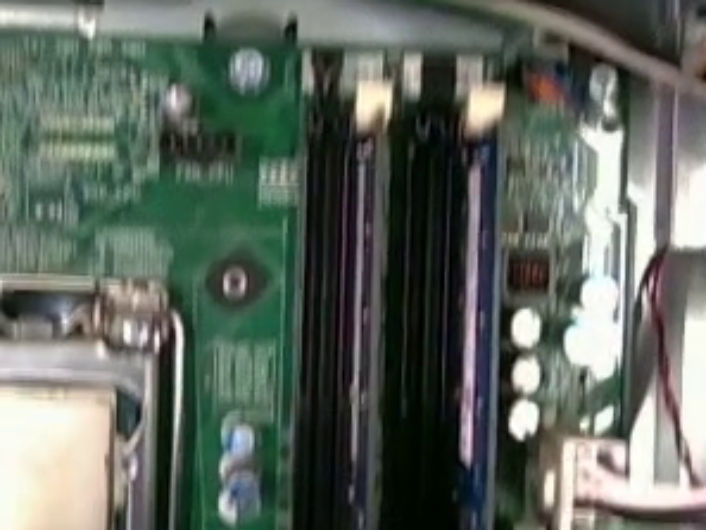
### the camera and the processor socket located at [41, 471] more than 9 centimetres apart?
yep

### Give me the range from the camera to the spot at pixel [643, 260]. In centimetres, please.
20.9 centimetres

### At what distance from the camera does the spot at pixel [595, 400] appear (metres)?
0.193 metres

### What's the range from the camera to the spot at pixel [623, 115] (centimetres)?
19.9 centimetres

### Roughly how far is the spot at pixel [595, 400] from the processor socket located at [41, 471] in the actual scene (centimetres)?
11.1 centimetres

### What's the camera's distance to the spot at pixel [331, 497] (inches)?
7.6 inches

